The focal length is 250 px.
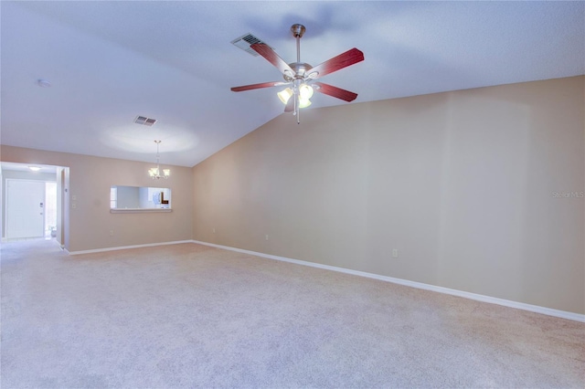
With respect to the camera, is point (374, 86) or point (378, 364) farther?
point (374, 86)

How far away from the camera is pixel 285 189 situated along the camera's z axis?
5.46 meters

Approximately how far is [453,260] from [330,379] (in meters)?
2.68

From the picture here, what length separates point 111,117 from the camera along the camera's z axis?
4.52 metres

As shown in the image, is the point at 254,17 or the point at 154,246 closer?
the point at 254,17

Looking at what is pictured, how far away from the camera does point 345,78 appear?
3.46 m

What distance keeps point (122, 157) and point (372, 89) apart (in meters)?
6.30

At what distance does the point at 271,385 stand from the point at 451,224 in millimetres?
3182

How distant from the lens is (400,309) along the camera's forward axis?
310 cm

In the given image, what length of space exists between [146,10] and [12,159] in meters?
5.41

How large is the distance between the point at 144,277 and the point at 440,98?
550 centimetres

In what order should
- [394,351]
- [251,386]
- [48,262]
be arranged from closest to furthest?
[251,386], [394,351], [48,262]

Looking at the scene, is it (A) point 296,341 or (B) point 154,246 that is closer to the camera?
(A) point 296,341

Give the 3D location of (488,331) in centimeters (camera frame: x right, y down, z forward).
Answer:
(204, 142, 262)

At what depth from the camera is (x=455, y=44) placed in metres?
2.52

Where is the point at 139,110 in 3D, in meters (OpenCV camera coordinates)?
(-2.67, -1.47, 4.38)

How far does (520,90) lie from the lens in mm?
3195

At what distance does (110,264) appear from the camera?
5.05 metres

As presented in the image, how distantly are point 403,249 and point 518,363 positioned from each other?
1990 mm

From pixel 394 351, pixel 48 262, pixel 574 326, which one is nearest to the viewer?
pixel 394 351

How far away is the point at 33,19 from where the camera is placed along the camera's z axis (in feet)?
8.05

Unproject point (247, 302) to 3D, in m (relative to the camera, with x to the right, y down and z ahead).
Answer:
(-0.59, 1.41, 3.27)

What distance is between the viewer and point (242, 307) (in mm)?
3133
